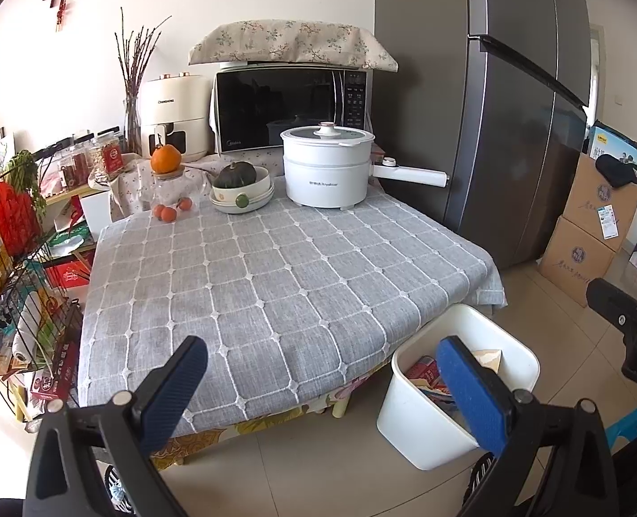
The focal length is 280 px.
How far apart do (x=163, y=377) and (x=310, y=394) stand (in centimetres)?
29.0

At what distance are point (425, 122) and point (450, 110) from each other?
12.2cm

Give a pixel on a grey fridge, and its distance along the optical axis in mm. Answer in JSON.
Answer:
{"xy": [512, 137], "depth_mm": 591}

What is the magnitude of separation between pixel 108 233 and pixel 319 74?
0.723m

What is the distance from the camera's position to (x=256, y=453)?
0.460 meters

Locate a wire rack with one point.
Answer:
(15, 270)

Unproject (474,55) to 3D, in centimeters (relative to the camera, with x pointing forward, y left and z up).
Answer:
(47.1, -39.7, 52.2)

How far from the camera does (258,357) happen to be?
1.042 feet

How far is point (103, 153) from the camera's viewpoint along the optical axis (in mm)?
590

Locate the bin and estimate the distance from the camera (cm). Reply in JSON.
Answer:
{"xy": [414, 431], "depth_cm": 37.9}

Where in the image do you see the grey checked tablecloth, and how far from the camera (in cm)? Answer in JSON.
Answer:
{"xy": [266, 283], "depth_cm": 44.3}

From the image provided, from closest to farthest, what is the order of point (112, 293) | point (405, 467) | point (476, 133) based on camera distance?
1. point (112, 293)
2. point (405, 467)
3. point (476, 133)

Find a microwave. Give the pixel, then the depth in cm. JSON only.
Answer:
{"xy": [288, 109], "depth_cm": 70.3}

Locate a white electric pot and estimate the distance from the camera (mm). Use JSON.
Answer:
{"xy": [329, 167], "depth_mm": 589}

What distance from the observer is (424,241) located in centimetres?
55.4

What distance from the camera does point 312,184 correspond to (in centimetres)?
62.3

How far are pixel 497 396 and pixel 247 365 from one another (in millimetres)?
297

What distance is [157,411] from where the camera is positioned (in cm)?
6.4

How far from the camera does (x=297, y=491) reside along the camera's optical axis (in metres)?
0.394

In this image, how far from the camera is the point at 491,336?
1.397ft

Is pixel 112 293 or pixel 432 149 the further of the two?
pixel 432 149

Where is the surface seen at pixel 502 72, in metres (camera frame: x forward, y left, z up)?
(0.464, -0.473, 0.485)

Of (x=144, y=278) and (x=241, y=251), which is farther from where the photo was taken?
(x=241, y=251)
